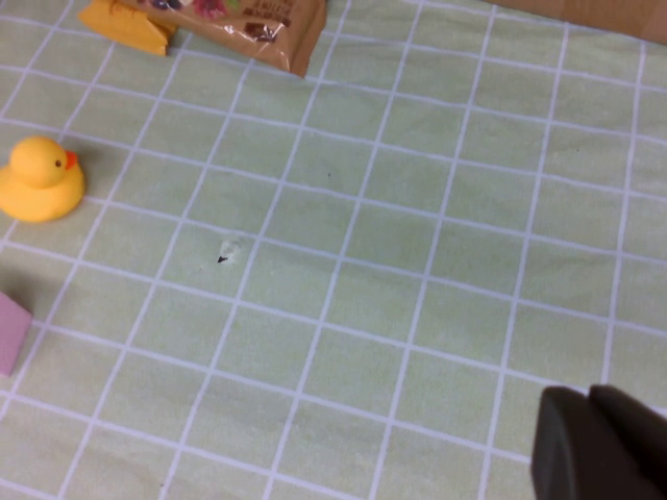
The difference in camera distance, point (210, 66) minus point (286, 274), is 0.068 m.
